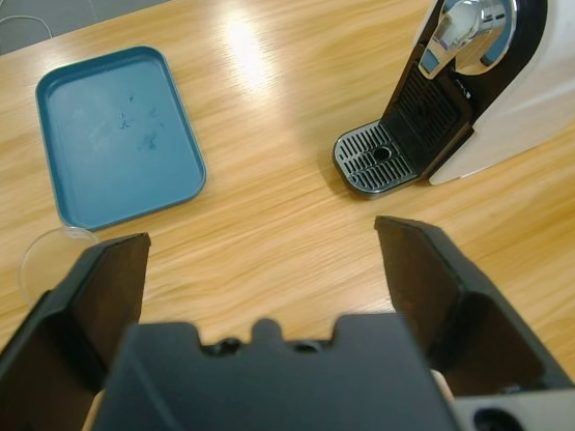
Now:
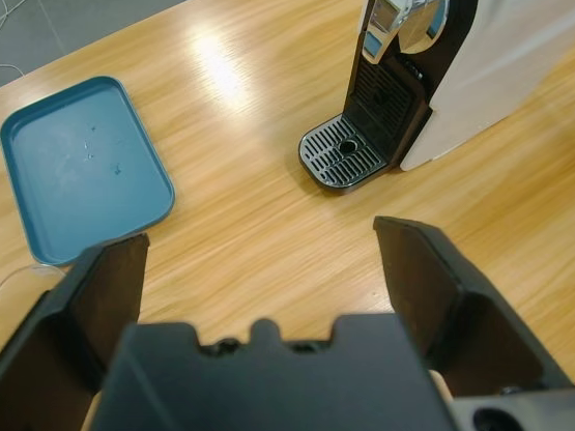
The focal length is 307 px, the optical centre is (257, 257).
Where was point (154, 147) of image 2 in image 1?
[191, 126]
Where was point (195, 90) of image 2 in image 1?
[235, 75]
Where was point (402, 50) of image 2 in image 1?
[457, 69]
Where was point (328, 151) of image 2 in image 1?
[362, 155]
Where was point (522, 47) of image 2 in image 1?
[568, 84]
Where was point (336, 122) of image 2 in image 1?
[373, 128]
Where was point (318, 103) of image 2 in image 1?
[356, 105]
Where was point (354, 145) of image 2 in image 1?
[388, 153]
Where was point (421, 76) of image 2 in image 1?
[469, 96]
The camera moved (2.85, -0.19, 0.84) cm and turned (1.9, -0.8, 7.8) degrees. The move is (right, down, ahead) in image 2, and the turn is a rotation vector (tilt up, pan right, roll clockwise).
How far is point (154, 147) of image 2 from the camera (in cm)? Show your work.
Match in image 1: (191, 126)
Lens distortion: small
Without the rotation = (191, 126) rotated by (-1.9, 0.8, -7.8) degrees = (180, 148)
Disparity in x = 180 − 154 = 26 px
Pixels from centre = 180 − 257 = -77 px
Depth = (focal length × move right − pixels from centre × move ahead) ÷ disparity = (307 × 2.85 − (-77) × 0.84) ÷ 26 = (874.95 − (-64.68)) ÷ 26 = 939.63 ÷ 26 = 36.1 cm
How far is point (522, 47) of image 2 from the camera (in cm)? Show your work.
Match in image 1: (568, 84)
Lens distortion: too large to triangulate
Depth ≈ 23.1 cm
